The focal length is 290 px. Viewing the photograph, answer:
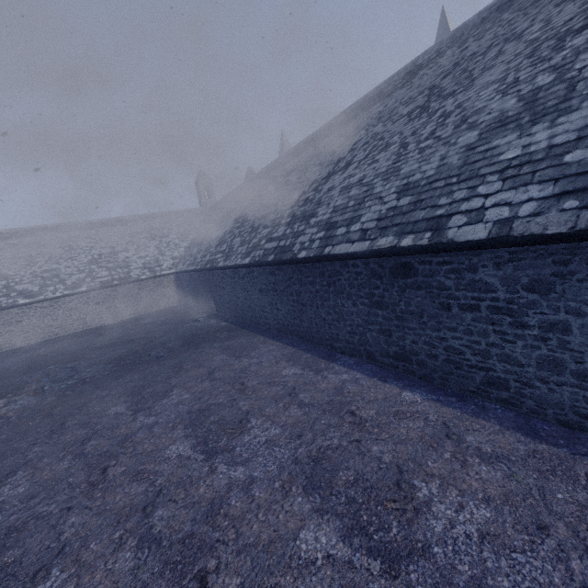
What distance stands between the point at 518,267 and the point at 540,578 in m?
3.52

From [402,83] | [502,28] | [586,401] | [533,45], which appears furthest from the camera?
[402,83]

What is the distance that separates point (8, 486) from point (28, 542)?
2058 mm

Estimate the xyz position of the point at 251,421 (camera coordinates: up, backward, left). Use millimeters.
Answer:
(-2619, -6051, 879)

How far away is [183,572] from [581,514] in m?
4.40

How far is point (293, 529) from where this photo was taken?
359cm

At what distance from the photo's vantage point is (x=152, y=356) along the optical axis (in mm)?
12047

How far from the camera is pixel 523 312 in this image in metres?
4.37

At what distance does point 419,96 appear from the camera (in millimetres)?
9023

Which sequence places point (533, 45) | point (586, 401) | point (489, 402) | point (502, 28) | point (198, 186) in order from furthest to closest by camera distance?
1. point (198, 186)
2. point (502, 28)
3. point (533, 45)
4. point (489, 402)
5. point (586, 401)

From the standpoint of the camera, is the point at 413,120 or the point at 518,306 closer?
the point at 518,306

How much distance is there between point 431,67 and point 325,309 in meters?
8.87

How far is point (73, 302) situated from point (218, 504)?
23.8m

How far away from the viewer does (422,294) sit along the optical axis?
18.8ft

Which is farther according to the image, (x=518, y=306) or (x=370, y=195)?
(x=370, y=195)

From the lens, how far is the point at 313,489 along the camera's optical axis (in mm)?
4113

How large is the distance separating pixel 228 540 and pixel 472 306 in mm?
4949

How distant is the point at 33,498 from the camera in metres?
5.05

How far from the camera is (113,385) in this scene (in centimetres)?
961

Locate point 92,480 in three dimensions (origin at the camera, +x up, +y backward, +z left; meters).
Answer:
(-3.30, -5.22, 3.58)

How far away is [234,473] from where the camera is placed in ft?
15.4

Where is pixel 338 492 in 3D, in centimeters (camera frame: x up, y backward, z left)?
(-269, -398, -60)
